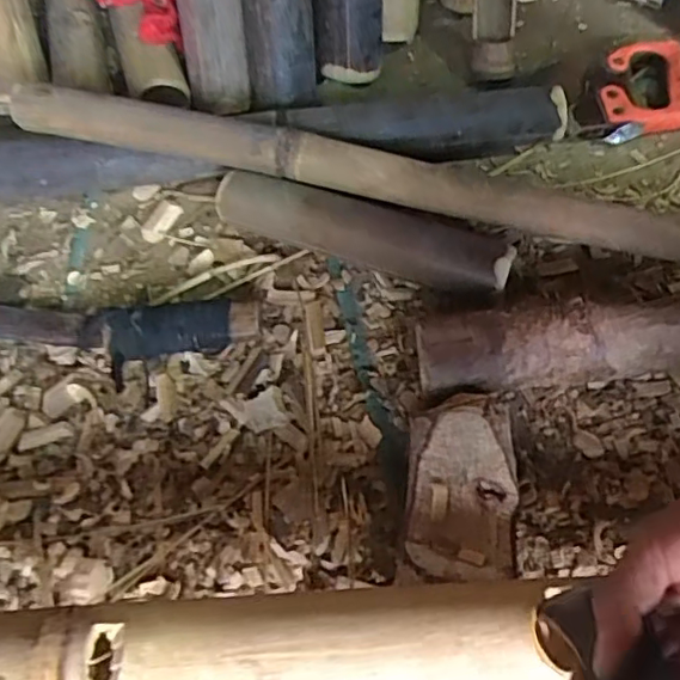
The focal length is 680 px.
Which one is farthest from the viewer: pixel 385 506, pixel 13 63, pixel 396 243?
pixel 13 63

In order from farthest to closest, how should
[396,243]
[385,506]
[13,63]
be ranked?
[13,63] → [396,243] → [385,506]

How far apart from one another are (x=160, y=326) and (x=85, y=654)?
254 millimetres

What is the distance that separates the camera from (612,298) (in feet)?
1.92

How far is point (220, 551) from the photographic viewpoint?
500 millimetres

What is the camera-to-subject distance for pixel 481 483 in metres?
0.46

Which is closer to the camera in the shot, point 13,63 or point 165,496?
point 165,496

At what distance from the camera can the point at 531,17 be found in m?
0.77

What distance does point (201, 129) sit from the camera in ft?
1.88

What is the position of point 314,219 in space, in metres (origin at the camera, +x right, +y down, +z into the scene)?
(-0.021, -0.104, 0.582)

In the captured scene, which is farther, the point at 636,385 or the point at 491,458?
the point at 636,385

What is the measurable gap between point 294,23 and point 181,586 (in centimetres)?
48.0

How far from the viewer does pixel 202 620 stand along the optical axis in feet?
1.25

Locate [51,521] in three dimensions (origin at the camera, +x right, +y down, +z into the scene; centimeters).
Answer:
(-20.5, 12.9, 52.1)

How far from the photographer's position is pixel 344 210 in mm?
583

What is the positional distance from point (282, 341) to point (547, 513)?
25.3 cm

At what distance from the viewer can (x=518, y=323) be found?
0.50 m

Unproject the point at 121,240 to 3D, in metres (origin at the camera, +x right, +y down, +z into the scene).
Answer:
(-0.196, -0.091, 0.631)

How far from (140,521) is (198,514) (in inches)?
1.65

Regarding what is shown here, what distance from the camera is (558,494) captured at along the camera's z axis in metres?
0.51

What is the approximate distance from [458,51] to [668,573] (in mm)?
653

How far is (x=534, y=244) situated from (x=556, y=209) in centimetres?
4.8
